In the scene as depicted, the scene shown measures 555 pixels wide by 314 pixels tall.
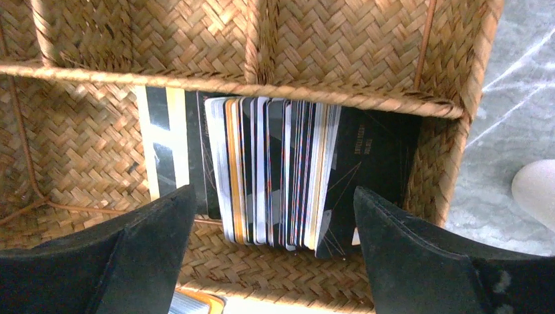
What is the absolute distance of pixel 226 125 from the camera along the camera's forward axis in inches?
5.77

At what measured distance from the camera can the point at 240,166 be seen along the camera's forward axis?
15.2 cm

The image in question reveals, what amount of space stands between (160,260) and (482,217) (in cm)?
19.1

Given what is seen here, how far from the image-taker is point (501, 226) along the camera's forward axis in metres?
0.183

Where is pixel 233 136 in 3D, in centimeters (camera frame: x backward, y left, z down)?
(-14.7, 2.2, -1.0)

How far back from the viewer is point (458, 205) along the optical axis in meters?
0.182

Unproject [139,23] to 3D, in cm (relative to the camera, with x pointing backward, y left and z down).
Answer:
(-16.7, 7.9, -7.7)

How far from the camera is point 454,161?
0.111 metres

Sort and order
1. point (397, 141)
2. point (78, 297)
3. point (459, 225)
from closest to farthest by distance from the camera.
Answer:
point (78, 297)
point (397, 141)
point (459, 225)

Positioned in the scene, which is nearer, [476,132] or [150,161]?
[476,132]

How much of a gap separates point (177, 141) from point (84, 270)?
12.0 cm

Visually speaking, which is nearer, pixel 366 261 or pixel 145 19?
pixel 366 261

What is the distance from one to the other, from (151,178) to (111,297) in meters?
0.124

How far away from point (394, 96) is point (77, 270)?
0.409 ft

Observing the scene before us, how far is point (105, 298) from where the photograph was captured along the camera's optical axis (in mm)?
77

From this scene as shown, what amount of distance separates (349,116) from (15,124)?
211 mm

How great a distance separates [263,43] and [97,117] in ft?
0.423

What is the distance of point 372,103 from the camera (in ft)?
0.353

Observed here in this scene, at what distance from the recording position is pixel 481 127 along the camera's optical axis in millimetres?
165

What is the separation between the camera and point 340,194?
0.147 m

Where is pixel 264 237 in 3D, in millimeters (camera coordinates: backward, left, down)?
(-164, 7, 45)

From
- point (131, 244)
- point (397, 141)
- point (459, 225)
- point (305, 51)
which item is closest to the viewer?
point (131, 244)

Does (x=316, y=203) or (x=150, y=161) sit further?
(x=150, y=161)
